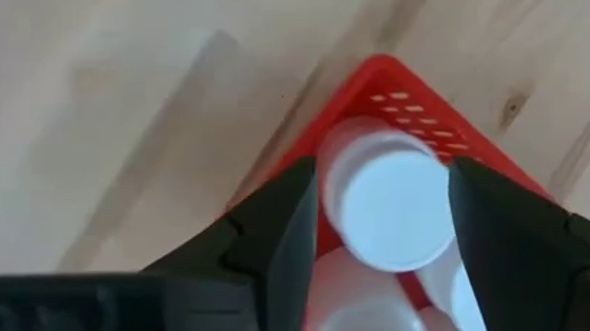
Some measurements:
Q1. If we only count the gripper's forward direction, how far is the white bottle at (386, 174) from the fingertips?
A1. 0.036 metres.

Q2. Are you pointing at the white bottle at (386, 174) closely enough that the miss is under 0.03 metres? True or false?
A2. True.

